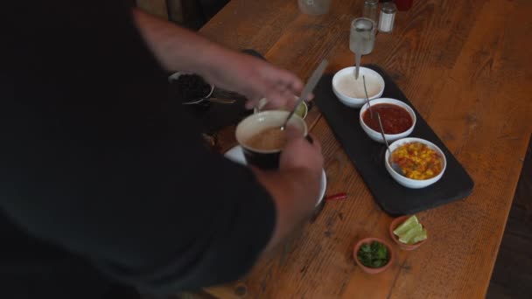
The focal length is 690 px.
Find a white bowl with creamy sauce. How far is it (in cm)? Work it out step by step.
Position in the image: (356, 86)
Endpoints: (332, 87), (383, 85)
Size in pixels = √((383 − 332)² + (87 − 85)²) = 51 px
True size ≈ 10.8 cm
Distance from the camera = focal length × true size ÷ size in pixels = 690 × 10.8 ÷ 51 = 146.1 cm
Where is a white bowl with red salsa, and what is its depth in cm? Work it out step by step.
Position in the image: (388, 118)
Endpoints: (360, 118), (415, 121)
Size in pixels = √((415 − 360)² + (121 − 118)²) = 55 px
True size ≈ 11.0 cm
Distance from the camera = focal length × true size ÷ size in pixels = 690 × 11.0 ÷ 55 = 138.0 cm
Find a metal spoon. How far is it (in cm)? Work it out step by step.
Position in the image: (390, 152)
Endpoints: (376, 112), (402, 176)
Size in pixels = √((402 − 376)² + (176 − 112)²) = 69 px
True size ≈ 12.9 cm
Distance from the camera = focal length × true size ÷ size in pixels = 690 × 12.9 ÷ 69 = 129.0 cm
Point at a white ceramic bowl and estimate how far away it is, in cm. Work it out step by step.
Position in the image: (409, 180)
Endpoints: (384, 157), (444, 171)
Size in pixels = √((444 − 384)² + (171 − 157)²) = 62 px
True size ≈ 11.3 cm
Distance from the camera = focal length × true size ÷ size in pixels = 690 × 11.3 ÷ 62 = 125.8 cm
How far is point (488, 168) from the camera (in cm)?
131.9
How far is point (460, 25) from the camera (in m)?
1.671
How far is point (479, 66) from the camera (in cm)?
154.3
